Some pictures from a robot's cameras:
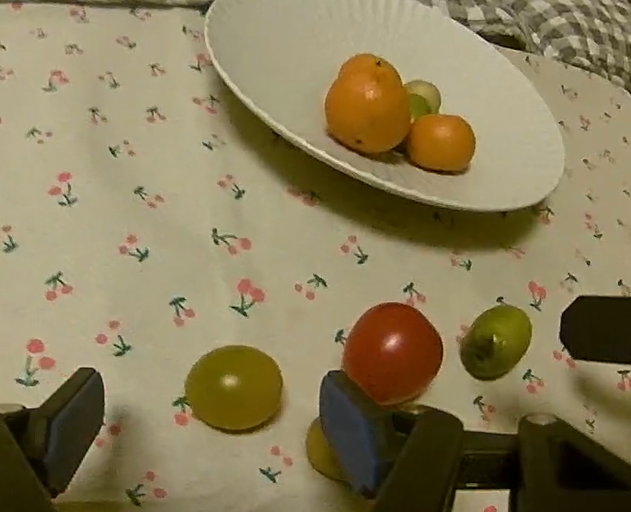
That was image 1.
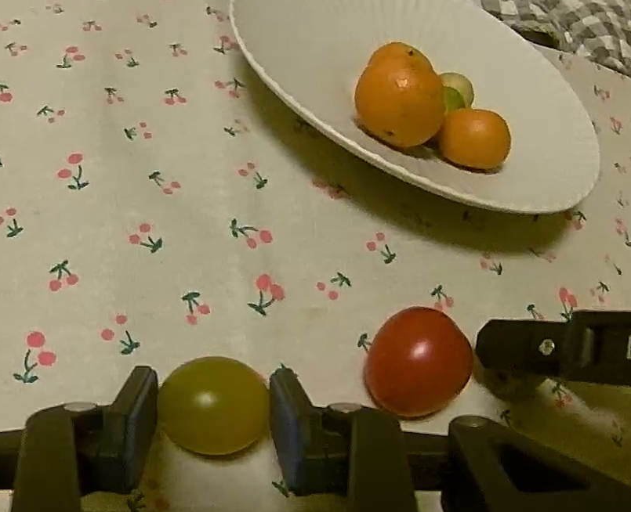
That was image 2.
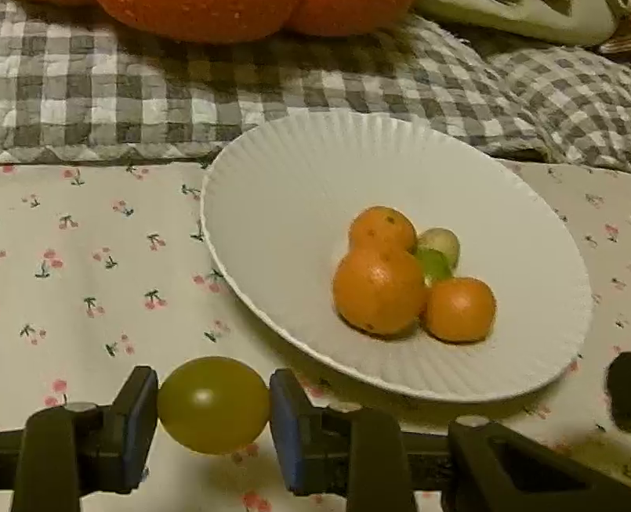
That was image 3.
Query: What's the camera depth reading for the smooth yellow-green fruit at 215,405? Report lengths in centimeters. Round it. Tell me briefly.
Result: About 14 centimetres.
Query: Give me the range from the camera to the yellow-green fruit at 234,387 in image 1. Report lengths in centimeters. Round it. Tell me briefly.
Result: Approximately 18 centimetres.
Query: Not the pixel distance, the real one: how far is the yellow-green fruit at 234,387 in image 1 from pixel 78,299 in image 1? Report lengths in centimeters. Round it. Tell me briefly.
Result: Around 7 centimetres, point to point.
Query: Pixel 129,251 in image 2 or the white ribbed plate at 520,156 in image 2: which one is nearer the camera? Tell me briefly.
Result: I'd say pixel 129,251 in image 2.
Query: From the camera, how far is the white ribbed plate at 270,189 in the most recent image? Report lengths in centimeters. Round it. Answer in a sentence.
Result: The camera is 32 centimetres from the white ribbed plate at 270,189 in the most recent image.
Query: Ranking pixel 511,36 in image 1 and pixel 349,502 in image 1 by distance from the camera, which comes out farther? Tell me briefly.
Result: Pixel 511,36 in image 1 is deeper.
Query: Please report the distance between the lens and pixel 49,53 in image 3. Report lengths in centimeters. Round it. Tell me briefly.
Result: 33 centimetres or so.
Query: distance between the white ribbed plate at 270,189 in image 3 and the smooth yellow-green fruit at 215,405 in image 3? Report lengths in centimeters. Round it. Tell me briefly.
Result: About 19 centimetres.
